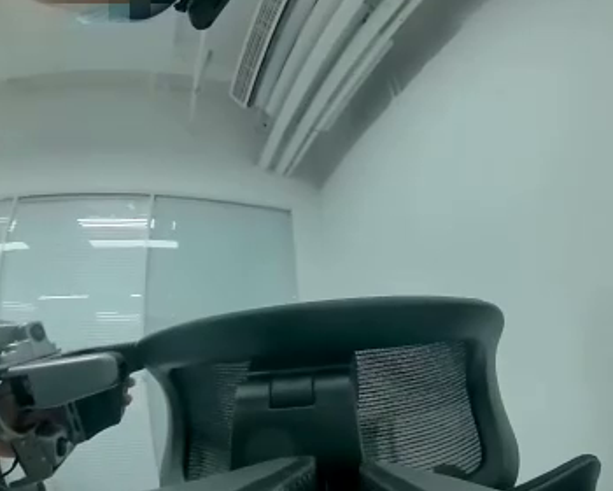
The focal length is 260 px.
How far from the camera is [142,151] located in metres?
1.990

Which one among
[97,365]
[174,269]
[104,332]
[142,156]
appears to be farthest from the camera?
[142,156]

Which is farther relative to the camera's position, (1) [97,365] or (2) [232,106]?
(2) [232,106]

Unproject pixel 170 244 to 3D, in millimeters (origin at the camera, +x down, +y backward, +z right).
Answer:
(-38, -1801, -937)

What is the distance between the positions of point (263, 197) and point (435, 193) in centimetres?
139.1

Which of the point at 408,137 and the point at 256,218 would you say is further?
the point at 256,218

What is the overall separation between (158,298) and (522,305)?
194.6 centimetres

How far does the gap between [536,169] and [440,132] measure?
57.0 centimetres

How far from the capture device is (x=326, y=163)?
7.906 ft

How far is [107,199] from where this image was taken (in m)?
1.754

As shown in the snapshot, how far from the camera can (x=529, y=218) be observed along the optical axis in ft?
2.599

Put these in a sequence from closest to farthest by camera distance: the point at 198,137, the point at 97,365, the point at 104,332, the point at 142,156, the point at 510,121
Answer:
the point at 97,365, the point at 510,121, the point at 104,332, the point at 142,156, the point at 198,137

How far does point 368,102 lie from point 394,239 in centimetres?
112.6

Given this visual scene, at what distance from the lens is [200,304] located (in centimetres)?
170.7

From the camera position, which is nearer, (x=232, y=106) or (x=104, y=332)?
(x=104, y=332)

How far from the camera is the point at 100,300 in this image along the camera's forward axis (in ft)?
4.822

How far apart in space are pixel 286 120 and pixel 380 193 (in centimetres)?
86.9

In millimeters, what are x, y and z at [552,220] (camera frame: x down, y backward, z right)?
(-144, -713, 829)

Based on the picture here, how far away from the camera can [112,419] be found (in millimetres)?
182

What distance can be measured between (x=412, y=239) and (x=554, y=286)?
2.457 feet

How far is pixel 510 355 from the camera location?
0.746 m

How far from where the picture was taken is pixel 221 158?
7.322 ft

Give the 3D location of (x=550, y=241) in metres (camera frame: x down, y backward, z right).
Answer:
(-0.070, -0.706, 0.822)
